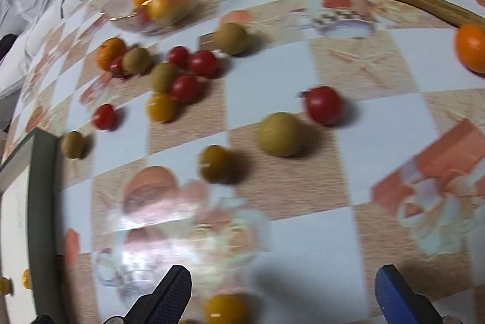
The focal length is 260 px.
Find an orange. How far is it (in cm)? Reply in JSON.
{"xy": [113, 47], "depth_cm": 18.6}
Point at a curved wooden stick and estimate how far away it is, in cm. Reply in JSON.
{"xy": [441, 9], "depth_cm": 14.8}
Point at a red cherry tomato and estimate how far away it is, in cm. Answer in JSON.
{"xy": [322, 100], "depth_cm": 13.8}
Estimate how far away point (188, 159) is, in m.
0.167
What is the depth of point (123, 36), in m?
0.224
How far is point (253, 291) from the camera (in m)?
0.142
